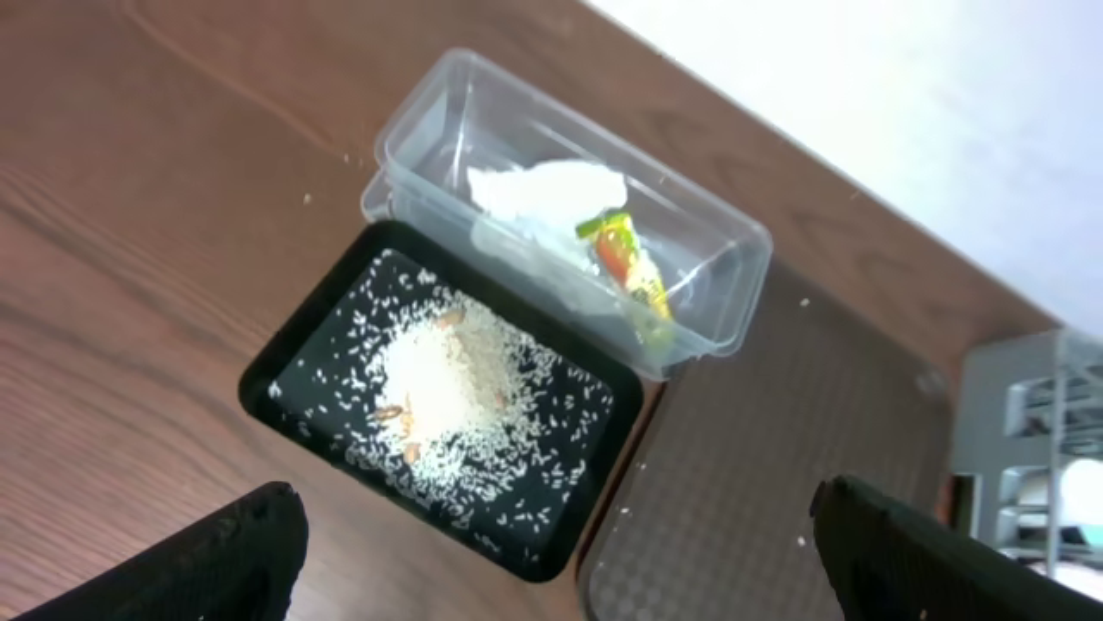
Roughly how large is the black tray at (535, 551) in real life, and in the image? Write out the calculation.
Real span: about 28.7 cm
Opposite edges: (302, 304), (602, 487)
Apparent span = sqrt((602 - 302)^2 + (487 - 304)^2) = 351 px
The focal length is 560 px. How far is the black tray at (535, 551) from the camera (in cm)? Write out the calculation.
Depth = focal length * real span / apparent span = 560 * 28.7 / 351 = 45.8 cm
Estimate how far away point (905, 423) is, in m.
0.58
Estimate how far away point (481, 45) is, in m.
0.60
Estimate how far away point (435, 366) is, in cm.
46.4
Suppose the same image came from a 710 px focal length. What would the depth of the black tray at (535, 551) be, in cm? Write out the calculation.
Depth = focal length * real span / apparent span = 710 * 28.7 / 351 = 58.1 cm
